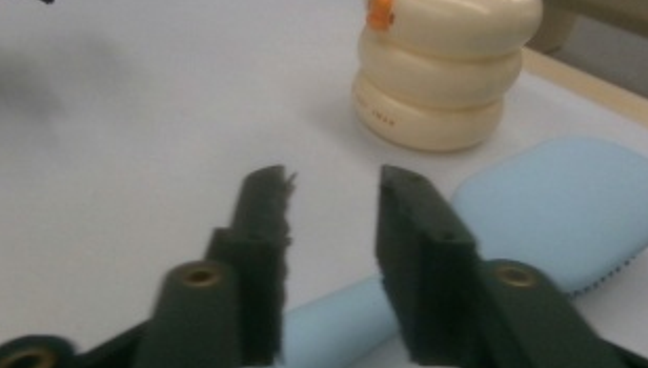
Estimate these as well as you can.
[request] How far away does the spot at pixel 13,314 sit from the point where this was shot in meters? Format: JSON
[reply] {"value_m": 0.191}
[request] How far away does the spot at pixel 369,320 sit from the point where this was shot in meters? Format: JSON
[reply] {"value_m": 0.182}
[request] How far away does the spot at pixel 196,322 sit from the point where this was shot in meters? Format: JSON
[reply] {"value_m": 0.060}
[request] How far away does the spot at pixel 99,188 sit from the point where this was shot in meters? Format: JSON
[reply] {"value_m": 0.253}
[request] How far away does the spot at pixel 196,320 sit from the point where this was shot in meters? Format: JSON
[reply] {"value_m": 0.060}
